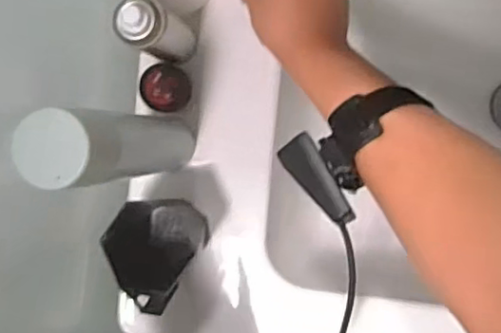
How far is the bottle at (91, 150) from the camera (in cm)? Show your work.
Endpoints: (10, 150), (194, 149)
True size ≈ 14.5 cm
Size in pixels = √((194 − 10)² + (150 − 149)²) = 184 px
Focal length ≈ 620 px
Distance = focal length × true size ÷ size in pixels = 620 × 14.5 ÷ 184 = 48.9 cm
